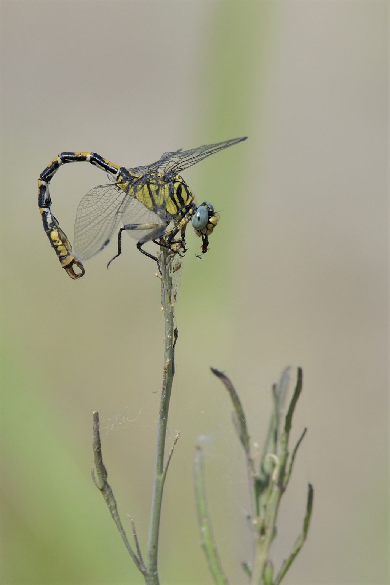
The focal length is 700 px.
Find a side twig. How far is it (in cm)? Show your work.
Location: (108, 491)
Edges: (93, 413), (143, 573)
Apparent span = √((143 - 93)² + (573 - 413)²) = 168 px
Real span ≈ 2.8 cm
Distance from the camera = focal length · real span / apparent span = 700 · 2.8 / 168 = 11.7 cm
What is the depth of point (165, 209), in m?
0.173
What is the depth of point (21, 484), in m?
0.173
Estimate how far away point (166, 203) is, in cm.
17.4
